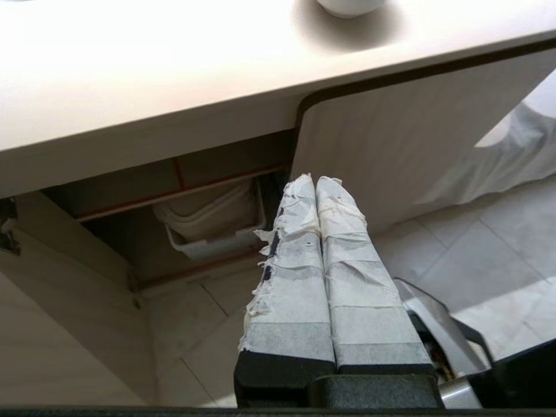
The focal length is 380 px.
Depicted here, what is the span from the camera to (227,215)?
97.3 centimetres

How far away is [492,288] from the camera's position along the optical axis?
1306 millimetres

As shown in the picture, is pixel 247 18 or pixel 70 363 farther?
pixel 70 363

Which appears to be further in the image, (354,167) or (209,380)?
(209,380)

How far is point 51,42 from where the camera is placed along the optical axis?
16.13 inches

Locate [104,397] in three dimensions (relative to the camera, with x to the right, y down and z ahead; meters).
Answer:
(-0.322, 0.351, 0.696)

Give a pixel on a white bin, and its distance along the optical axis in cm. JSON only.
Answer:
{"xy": [213, 223], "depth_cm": 97.8}

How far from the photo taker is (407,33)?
0.458 metres

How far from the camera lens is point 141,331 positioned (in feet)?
3.435

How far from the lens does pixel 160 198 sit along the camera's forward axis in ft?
2.741

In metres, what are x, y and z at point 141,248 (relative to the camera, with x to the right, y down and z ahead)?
(-0.425, 0.123, 1.175)

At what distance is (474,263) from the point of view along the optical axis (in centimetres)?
133.8

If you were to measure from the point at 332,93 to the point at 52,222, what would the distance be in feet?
1.705

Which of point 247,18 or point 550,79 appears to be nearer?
point 247,18

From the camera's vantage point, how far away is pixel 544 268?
4.398 feet

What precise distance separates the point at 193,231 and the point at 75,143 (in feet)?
2.036

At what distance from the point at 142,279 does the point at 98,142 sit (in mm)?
840

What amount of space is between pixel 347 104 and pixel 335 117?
2.8cm
